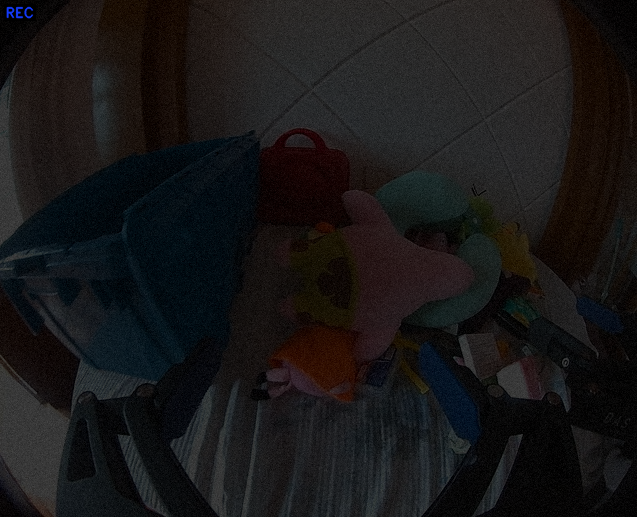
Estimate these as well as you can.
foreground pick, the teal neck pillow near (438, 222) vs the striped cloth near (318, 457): striped cloth
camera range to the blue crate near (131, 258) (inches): 5.2
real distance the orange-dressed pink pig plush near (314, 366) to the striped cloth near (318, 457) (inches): 5.3
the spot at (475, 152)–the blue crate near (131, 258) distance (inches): 37.3
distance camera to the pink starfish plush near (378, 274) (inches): 11.4
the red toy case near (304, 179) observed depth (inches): 25.5
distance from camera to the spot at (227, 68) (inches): 22.3
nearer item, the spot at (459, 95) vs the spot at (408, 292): spot at (408, 292)
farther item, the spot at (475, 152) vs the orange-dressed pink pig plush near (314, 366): spot at (475, 152)
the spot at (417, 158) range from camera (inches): 28.0
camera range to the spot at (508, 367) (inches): 10.3
